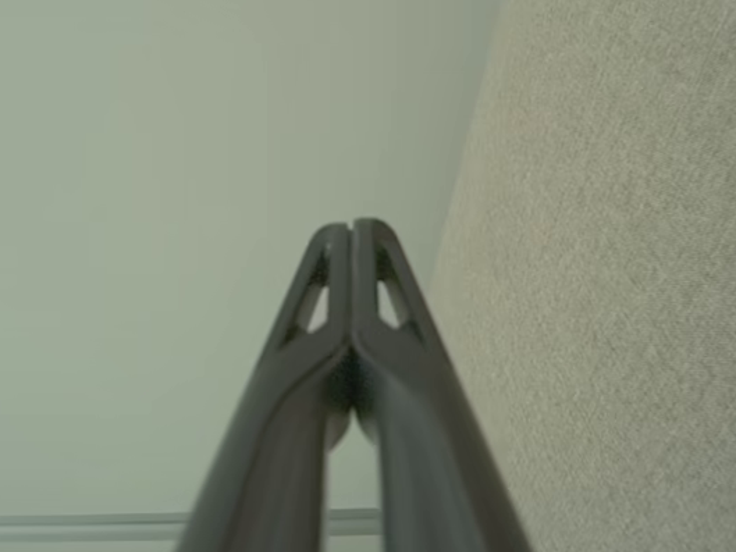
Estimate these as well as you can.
I want to know how far point (42, 196) is from the camera. The z-distance from the camera to point (42, 196) is 0.72 m.
Is it more than 2 m from the camera to point (93, 420)? no
Compare the depth of point (184, 232) and point (479, 178). Which is farther? In this photo, of point (184, 232) and point (479, 178), the more distant one is point (184, 232).
Estimate the real-world distance between point (596, 278) and point (297, 38). A string stretched from point (596, 278) to point (297, 38) would measure 0.47 m.
What's the range from the camera to point (297, 38)? Seen from the camera, point (297, 38) lies at a depth of 0.64 m.
Depth to point (84, 473), please. Seen from the camera, point (84, 473) lies at a depth of 0.99 m.
